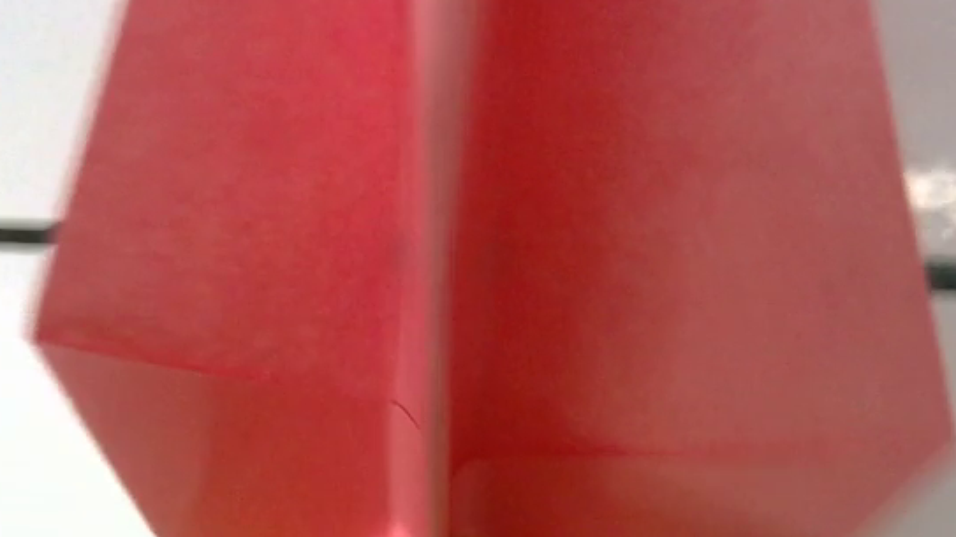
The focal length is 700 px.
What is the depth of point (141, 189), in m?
0.102
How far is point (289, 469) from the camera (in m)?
0.107
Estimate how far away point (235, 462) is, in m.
0.109
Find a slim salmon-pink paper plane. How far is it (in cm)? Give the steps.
Position in the image: (488, 217)
Edges: (53, 263), (918, 263)
Apparent size = 918 - 53 = 865 px
True size ~ 11.9 cm
Distance = focal length * true size / apparent size = 700 * 11.9 / 865 = 9.6 cm
